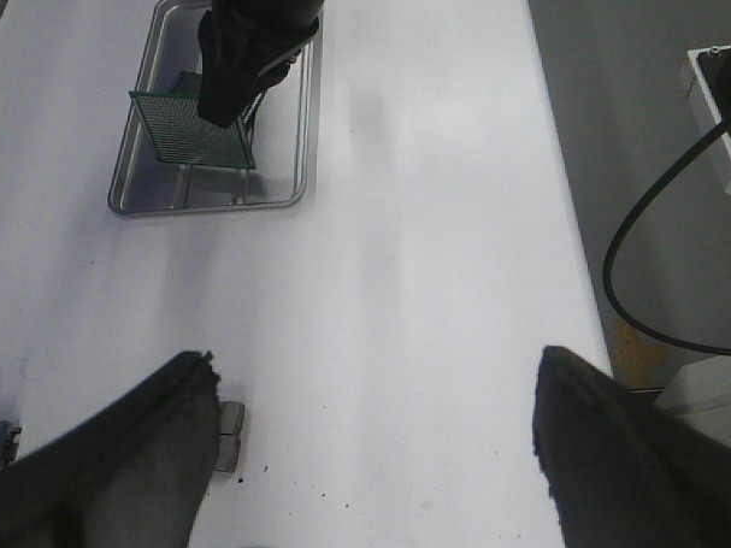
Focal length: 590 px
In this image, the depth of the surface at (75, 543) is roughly 7 cm.
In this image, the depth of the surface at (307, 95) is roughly 47 cm.
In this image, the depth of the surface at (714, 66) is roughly 42 cm.
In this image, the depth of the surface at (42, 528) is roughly 7 cm.
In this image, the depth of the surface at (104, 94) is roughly 50 cm.
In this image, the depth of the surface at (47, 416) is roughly 37 cm.
